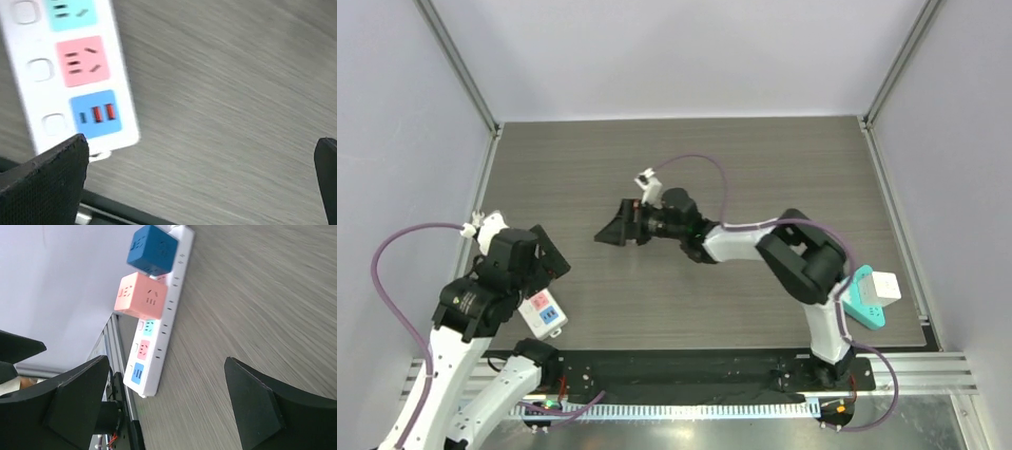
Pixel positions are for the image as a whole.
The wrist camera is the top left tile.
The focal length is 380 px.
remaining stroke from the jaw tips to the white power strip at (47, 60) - 12 cm
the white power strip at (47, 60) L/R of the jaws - Left
